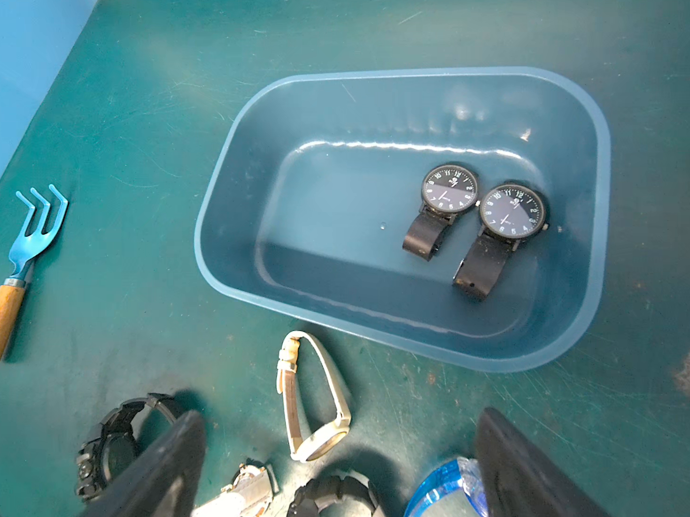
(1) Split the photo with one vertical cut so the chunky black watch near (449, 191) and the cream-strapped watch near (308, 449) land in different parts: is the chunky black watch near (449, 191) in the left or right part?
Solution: right
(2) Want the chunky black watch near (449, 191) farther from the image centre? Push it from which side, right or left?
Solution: left
